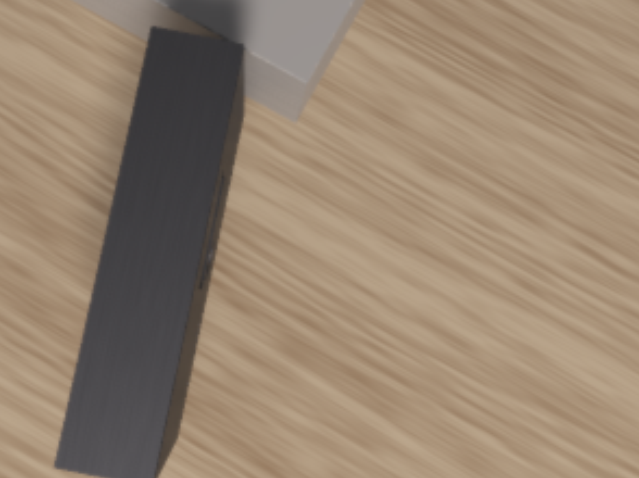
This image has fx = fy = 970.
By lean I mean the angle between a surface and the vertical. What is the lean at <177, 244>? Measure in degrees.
90 degrees
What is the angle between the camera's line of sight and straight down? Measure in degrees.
6 degrees
